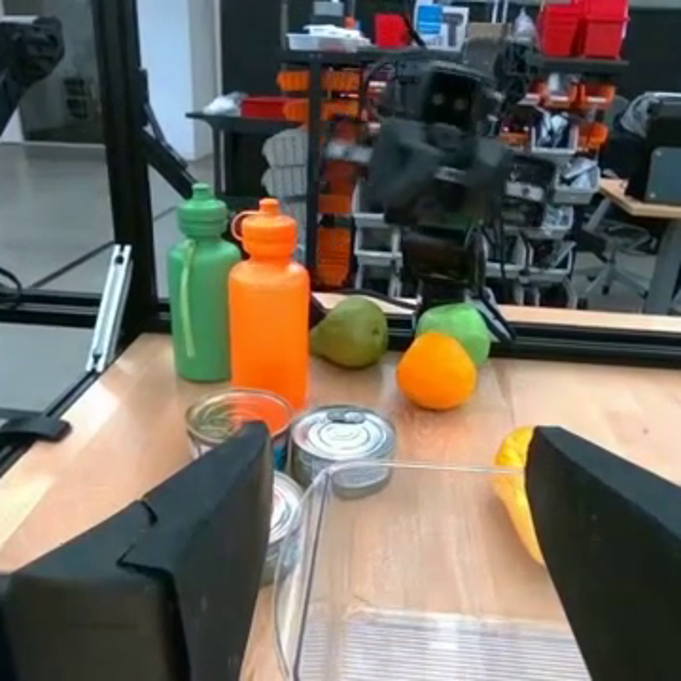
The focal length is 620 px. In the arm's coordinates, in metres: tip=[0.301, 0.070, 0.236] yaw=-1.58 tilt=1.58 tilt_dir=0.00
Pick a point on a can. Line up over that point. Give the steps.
Can: at (345, 434)
Going straight down, the gripper lands: below the image
Error right in the image ≈ -0.004 m
Error up in the image ≈ 0.339 m
Image right, in the arm's axes = (cos(yaw), sin(yaw)) = (cos(-1.58), sin(-1.58)) = (-0.009, -1.000)
Image up, in the arm's axes = (-sin(yaw), cos(yaw)) = (1.000, -0.009)
Move = error right × image right + error up × image up = -0.004 × (-0.009, -1.000) + 0.339 × (1.000, -0.009) = (0.339, 0.001) m
Goal = tip + move = (0.301, 0.070) + (0.339, 0.001) = (0.640, 0.071) m
Distance to move = √(0.339² + 0.001²) = 0.339 m
Lined up already (within 0.02 m)? 0.339 ≥ 0.02, so no
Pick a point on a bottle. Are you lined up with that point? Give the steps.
Bottle: at (269, 280)
Going straight down, the gripper lands: below the image
Error right in the image ≈ -0.071 m
Error up in the image ≈ 0.417 m
Image right, in the arm's axes = (cos(yaw), sin(yaw)) = (cos(-1.58), sin(-1.58)) = (-0.009, -1.000)
Image up, in the arm's axes = (-sin(yaw), cos(yaw)) = (1.000, -0.009)
Move = error right × image right + error up × image up = -0.071 × (-0.009, -1.000) + 0.417 × (1.000, -0.009) = (0.418, 0.067) m
Goal = tip + move = (0.301, 0.070) + (0.418, 0.067) = (0.719, 0.137) m
Distance to move = √(0.418² + 0.067²) = 0.423 m
Lined up (within 0.02 m)? 0.423 ≥ 0.02, so no
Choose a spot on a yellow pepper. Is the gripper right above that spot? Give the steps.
Yellow pepper: at (506, 490)
Going straight down, the gripper lands: below the image
Error right in the image ≈ 0.111 m
Error up in the image ≈ 0.283 m
Image right, in the arm's axes = (cos(yaw), sin(yaw)) = (cos(-1.58), sin(-1.58)) = (-0.009, -1.000)
Image up, in the arm's axes = (-sin(yaw), cos(yaw)) = (1.000, -0.009)
Move = error right × image right + error up × image up = 0.111 × (-0.009, -1.000) + 0.283 × (1.000, -0.009) = (0.282, -0.114) m
Goal = tip + move = (0.301, 0.070) + (0.282, -0.114) = (0.583, -0.044) m
Distance to move = √(0.282² + (-0.114)²) = 0.304 m
Lined up (within 0.02 m)? 0.304 ≥ 0.02, so no
